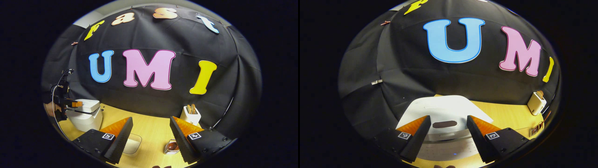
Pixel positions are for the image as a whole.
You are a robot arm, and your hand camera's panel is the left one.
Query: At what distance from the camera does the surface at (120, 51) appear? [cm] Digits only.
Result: 46.3
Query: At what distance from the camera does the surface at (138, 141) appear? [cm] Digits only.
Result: 34.6
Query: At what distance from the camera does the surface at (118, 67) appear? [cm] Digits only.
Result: 50.8
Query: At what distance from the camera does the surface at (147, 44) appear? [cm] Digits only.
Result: 42.7
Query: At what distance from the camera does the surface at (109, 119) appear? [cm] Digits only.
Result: 54.1
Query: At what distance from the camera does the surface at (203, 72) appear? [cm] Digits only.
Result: 41.7
